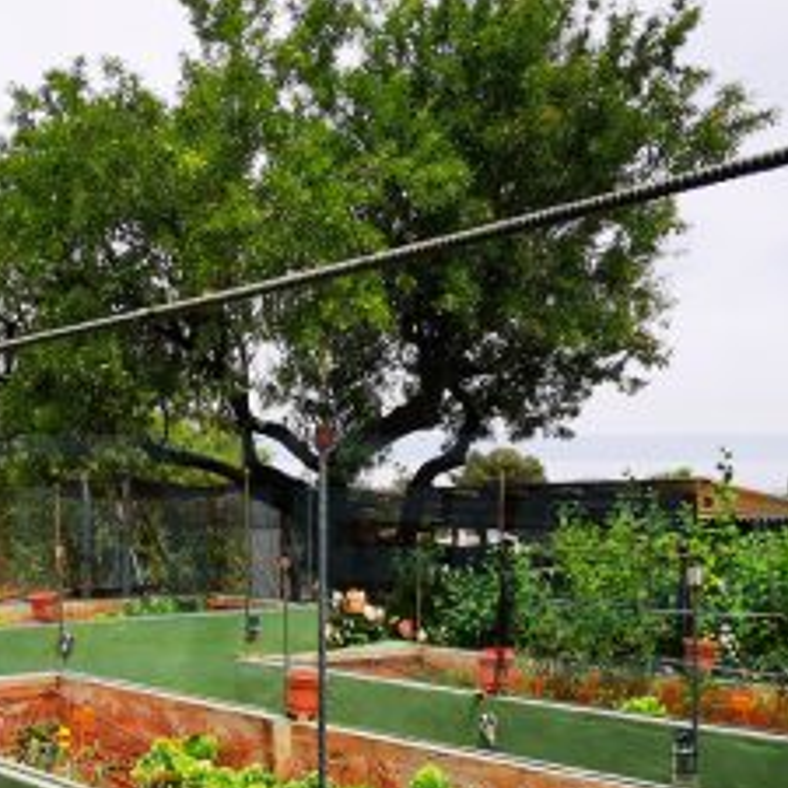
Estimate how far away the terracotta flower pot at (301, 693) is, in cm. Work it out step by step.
Endpoints: (302, 665), (302, 721)
Physical size ~ 27.8 cm
Apparent size = 721 - 665 = 56 px
Focal length ~ 1270 px
Depth = focal length * physical size / apparent size = 1270 * 27.8 / 56 = 630.5 cm
